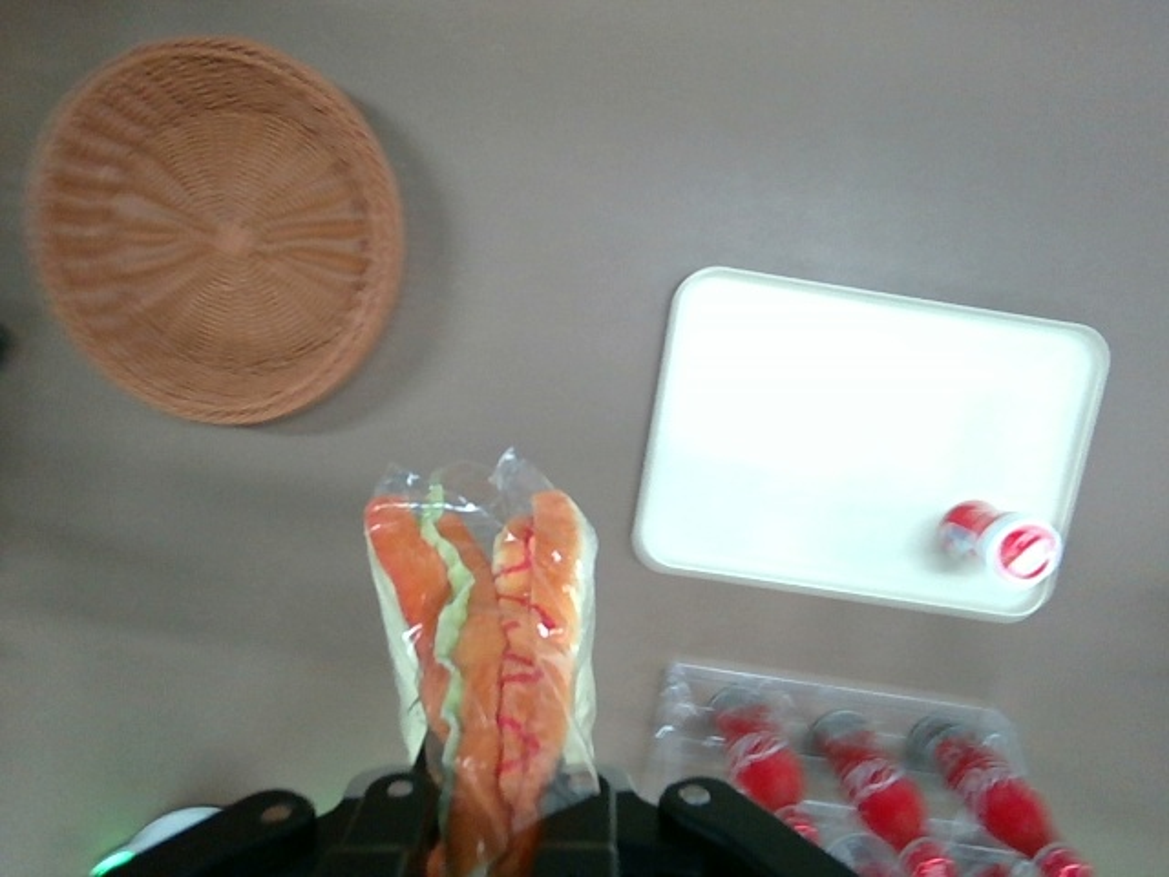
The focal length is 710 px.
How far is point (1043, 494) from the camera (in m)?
0.63
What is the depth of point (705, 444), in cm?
62.7
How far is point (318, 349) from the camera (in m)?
0.59
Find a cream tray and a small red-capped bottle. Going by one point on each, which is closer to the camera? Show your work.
Cream tray: at (841, 439), depth ≈ 62.6 cm
Small red-capped bottle: at (1000, 541), depth ≈ 56.6 cm
Comparison: 56.6 < 62.6
Answer: small red-capped bottle
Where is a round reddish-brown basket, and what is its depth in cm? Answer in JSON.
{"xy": [216, 229], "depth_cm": 58.6}
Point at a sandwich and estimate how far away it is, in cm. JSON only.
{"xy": [490, 640], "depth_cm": 13.5}
